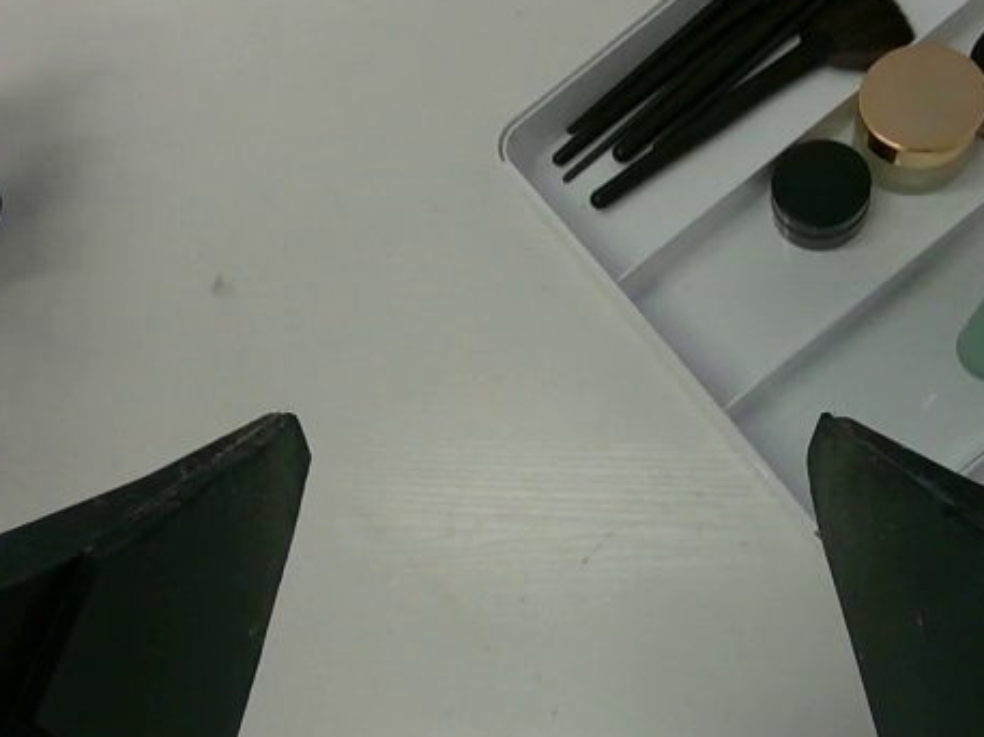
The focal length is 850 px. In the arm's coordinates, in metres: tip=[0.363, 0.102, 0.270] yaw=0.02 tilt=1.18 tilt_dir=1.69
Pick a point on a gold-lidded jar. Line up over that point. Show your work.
Gold-lidded jar: at (924, 95)
Spot straight below the gripper: (698, 530)
Error right in the image: about 0.117 m
Error up in the image: about 0.184 m
Image right, in the arm's axes = (cos(yaw), sin(yaw)) = (cos(0.02), sin(0.02)) = (1.000, 0.020)
Image up, in the arm's axes = (-sin(yaw), cos(yaw)) = (-0.020, 1.000)
Move = error right * image right + error up * image up = 0.117 * (1.000, 0.020) + 0.184 * (-0.020, 1.000) = (0.113, 0.186) m
Goal = tip + move = (0.363, 0.102) + (0.113, 0.186) = (0.476, 0.288) m
Length of the move = sqrt(0.113^2 + 0.186^2) = 0.218 m
Lined up to begin with (within 0.02 m)? 0.218 >= 0.02, so no
